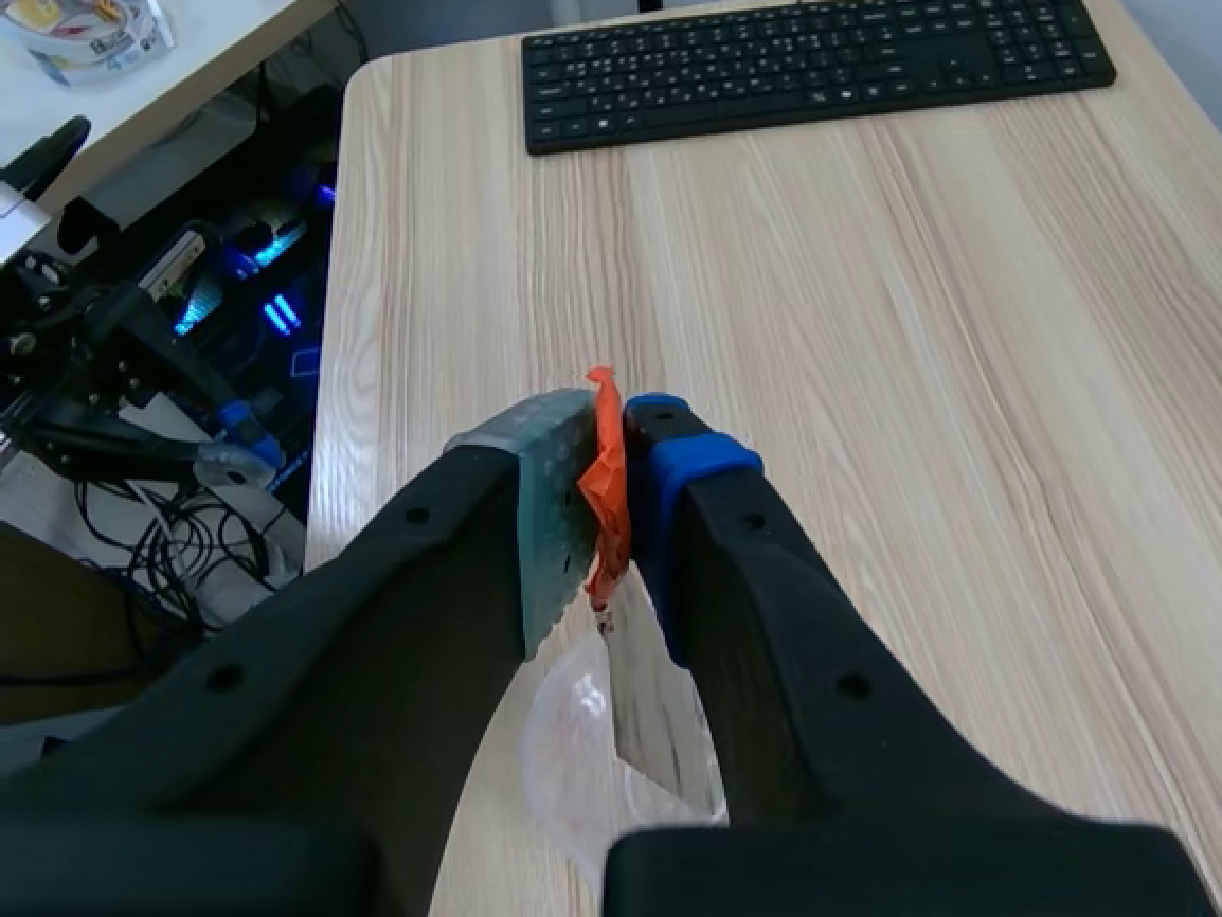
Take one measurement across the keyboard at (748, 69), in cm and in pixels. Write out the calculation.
Real span ~ 41.7 cm
Opposite edges: (523, 96), (1093, 29)
Span in the image = sqrt((1093 - 523)**2 + (96 - 29)**2) = 574 px
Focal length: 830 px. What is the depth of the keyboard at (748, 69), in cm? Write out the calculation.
Distance = focal length * real span / span in the image = 830 * 41.7 / 574 = 60.3 cm
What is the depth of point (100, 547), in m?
1.10
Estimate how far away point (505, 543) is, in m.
0.10
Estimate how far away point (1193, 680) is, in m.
0.37
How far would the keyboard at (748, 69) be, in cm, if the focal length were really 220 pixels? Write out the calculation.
Distance = focal length * real span / span in the image = 220 * 41.7 / 574 = 16.0 cm
